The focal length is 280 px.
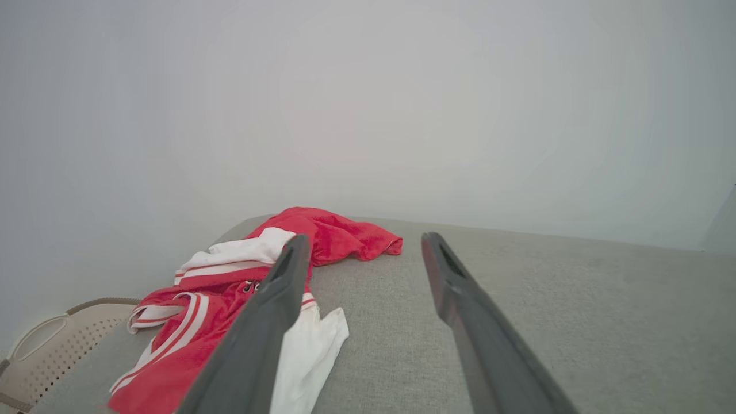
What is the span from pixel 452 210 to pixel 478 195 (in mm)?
64

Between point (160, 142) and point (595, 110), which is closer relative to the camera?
point (595, 110)

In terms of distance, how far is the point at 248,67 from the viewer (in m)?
0.560

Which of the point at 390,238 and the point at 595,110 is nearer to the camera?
the point at 390,238

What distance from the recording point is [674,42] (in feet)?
1.544

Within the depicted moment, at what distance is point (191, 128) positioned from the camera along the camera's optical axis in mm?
623

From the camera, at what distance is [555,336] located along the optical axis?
0.257 m

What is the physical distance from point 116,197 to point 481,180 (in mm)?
858

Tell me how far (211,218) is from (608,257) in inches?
31.31

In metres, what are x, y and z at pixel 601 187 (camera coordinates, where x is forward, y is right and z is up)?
(0.589, 0.502, 0.025)

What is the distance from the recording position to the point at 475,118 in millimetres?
561

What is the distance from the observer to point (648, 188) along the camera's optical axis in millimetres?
580

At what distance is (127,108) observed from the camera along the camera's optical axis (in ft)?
2.020

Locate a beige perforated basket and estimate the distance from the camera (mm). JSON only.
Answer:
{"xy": [64, 340], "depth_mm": 566}

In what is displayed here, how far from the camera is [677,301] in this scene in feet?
0.936

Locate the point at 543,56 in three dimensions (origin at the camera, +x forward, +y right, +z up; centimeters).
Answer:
(50.5, 32.2, 26.3)

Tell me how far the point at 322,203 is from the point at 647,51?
0.699 metres

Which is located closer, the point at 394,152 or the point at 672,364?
the point at 672,364
